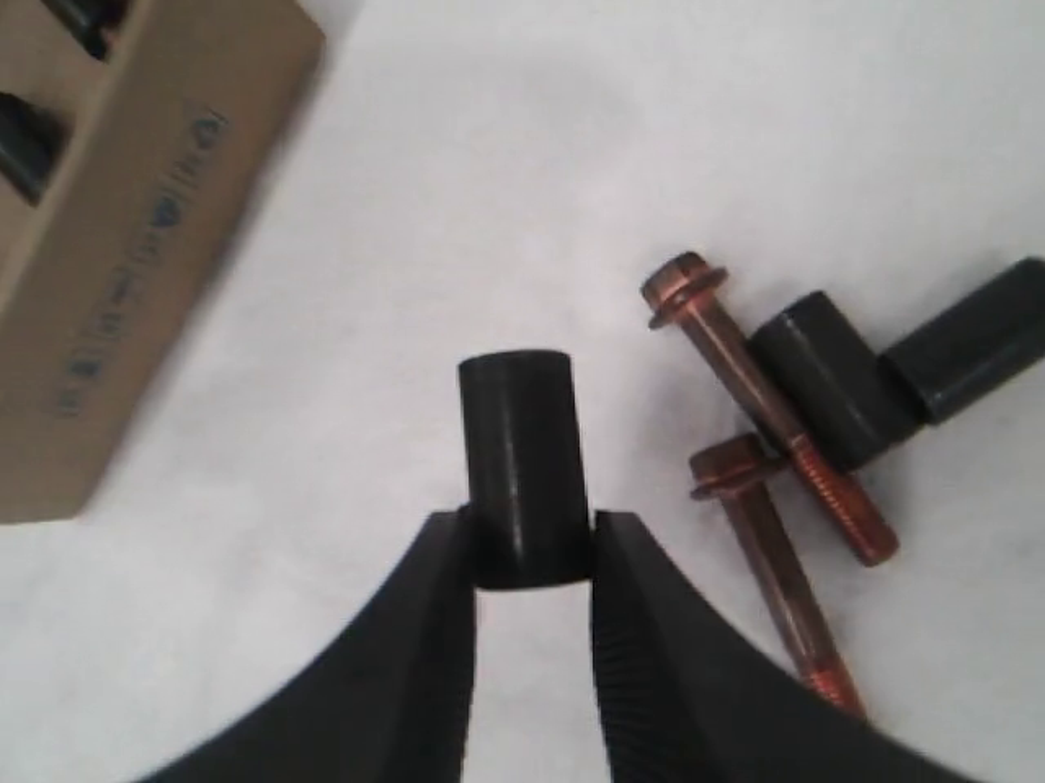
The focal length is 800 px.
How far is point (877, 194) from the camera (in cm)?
17.7
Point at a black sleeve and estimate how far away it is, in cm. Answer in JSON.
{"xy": [523, 465], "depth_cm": 11.4}
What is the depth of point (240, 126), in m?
0.196
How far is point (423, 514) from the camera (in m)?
0.201
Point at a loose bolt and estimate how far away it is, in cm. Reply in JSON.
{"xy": [768, 563], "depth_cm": 17.0}
